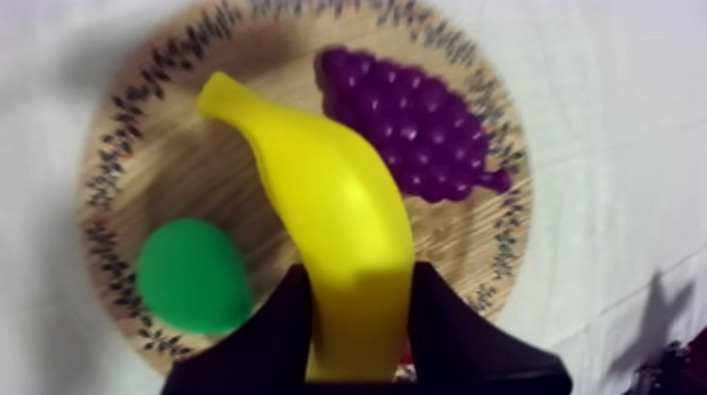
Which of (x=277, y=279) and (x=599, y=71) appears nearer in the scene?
(x=277, y=279)

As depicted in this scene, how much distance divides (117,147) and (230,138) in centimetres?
7.5

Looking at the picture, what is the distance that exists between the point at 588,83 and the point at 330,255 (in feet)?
1.011

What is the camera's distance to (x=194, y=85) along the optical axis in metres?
0.229

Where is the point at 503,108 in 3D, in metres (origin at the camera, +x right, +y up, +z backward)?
(0.108, 0.066, -0.273)

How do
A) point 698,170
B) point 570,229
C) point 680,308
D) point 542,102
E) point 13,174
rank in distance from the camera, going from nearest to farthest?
point 13,174
point 542,102
point 570,229
point 698,170
point 680,308

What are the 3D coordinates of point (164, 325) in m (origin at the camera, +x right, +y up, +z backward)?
(-0.133, -0.088, -0.256)

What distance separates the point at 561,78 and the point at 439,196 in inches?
6.57

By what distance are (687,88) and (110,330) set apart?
0.627 metres

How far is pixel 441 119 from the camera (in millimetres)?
221

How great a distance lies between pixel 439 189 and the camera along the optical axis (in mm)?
235

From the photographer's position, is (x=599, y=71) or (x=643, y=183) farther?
(x=643, y=183)

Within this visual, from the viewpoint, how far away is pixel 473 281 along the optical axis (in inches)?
11.85

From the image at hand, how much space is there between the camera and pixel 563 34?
289mm

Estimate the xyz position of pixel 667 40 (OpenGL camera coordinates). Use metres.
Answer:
(0.353, 0.180, -0.328)

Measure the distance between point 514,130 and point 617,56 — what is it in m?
0.161

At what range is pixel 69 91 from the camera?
0.216 metres

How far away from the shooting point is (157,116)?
0.744 feet

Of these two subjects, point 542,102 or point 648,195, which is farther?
point 648,195

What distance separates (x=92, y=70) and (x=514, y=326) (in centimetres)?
39.0

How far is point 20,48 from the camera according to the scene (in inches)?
7.80

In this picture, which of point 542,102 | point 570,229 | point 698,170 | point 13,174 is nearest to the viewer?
point 13,174

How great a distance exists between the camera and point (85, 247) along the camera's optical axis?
0.753ft
